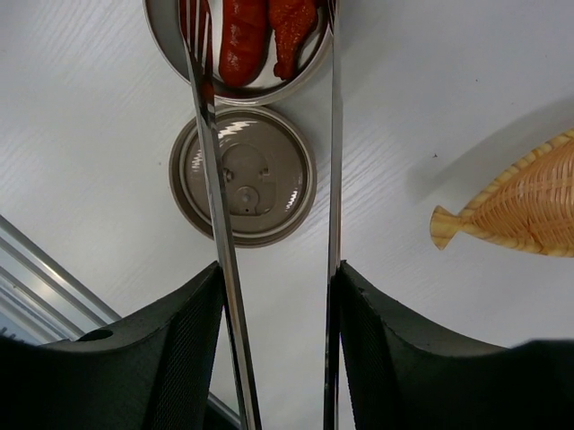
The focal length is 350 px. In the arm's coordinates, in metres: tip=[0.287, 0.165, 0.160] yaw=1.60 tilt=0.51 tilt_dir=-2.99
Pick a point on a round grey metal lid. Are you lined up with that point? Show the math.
Round grey metal lid: pixel (270, 175)
Spot straight below the gripper: (292, 181)
Error right in the picture ≈ -0.018 m
Error up in the picture ≈ 0.005 m
Picture right, in the arm's axes = (cos(yaw), sin(yaw)) = (cos(1.60), sin(1.60)) = (-0.029, 1.000)
Picture up, in the arm's axes = (-sin(yaw), cos(yaw)) = (-1.000, -0.029)
Move = error right * picture right + error up * picture up = -0.018 * (-0.029, 1.000) + 0.005 * (-1.000, -0.029) = (-0.004, -0.018) m
Goal = tip + move = (0.287, 0.165) + (-0.004, -0.018) = (0.283, 0.147) m
Distance to move = sqrt((-0.004)^2 + (-0.018)^2) = 0.018 m
Lined up (within 0.02 m)? 0.018 < 0.02, so yes
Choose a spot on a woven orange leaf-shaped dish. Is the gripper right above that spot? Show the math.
Woven orange leaf-shaped dish: pixel (523, 212)
Spot straight below the gripper: (292, 181)
Error right in the picture ≈ 0.176 m
Error up in the picture ≈ -0.016 m
Picture right, in the arm's axes = (cos(yaw), sin(yaw)) = (cos(1.60), sin(1.60)) = (-0.029, 1.000)
Picture up, in the arm's axes = (-sin(yaw), cos(yaw)) = (-1.000, -0.029)
Move = error right * picture right + error up * picture up = 0.176 * (-0.029, 1.000) + (-0.016) * (-1.000, -0.029) = (0.011, 0.176) m
Goal = tip + move = (0.287, 0.165) + (0.011, 0.176) = (0.298, 0.341) m
Distance to move = sqrt(0.011^2 + 0.176^2) = 0.176 m
Lined up (within 0.02 m)? 0.176 >= 0.02, so no
